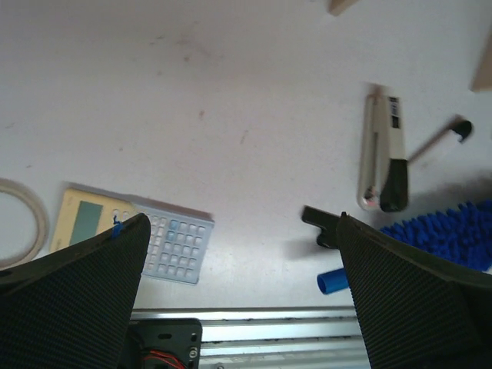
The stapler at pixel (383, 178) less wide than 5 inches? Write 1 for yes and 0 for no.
1

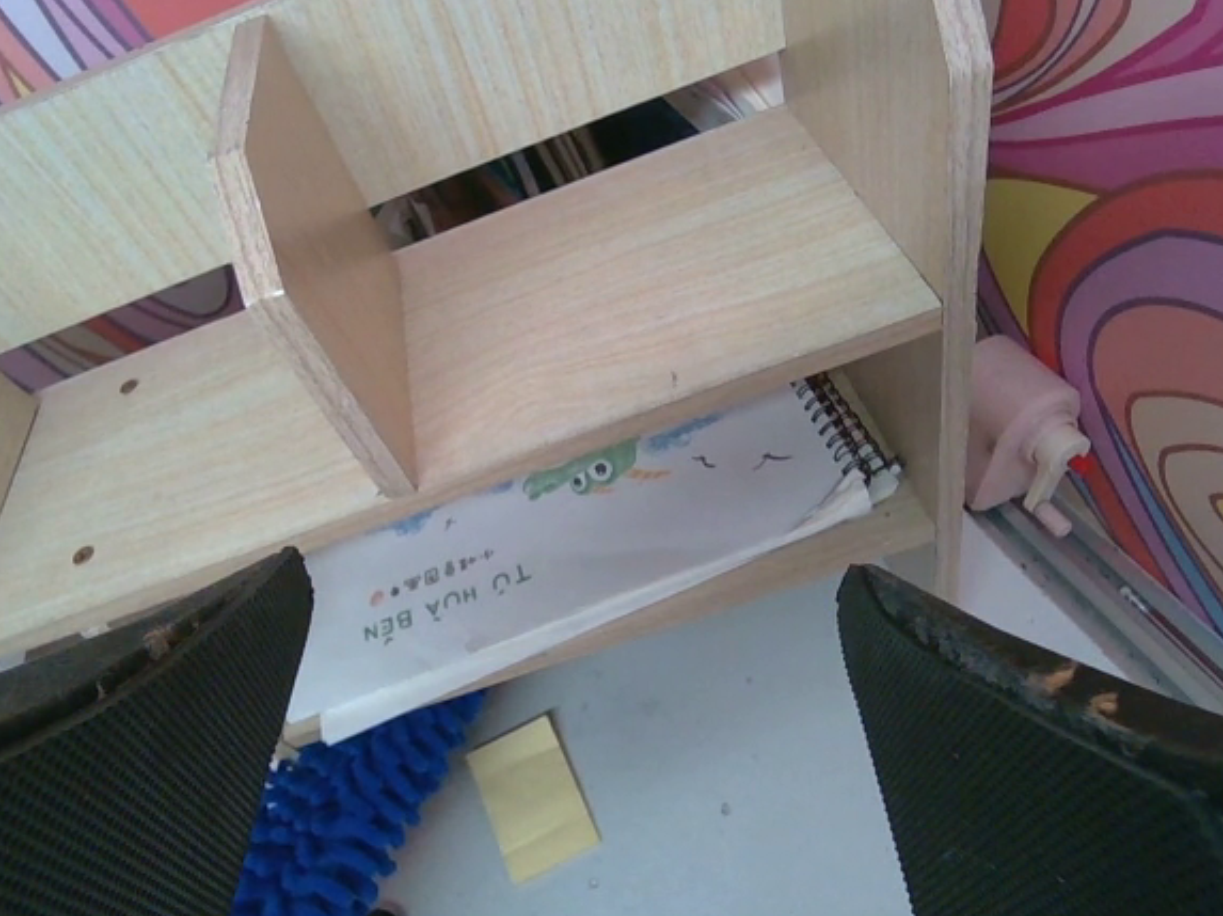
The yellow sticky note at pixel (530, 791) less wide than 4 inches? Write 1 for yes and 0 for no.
1

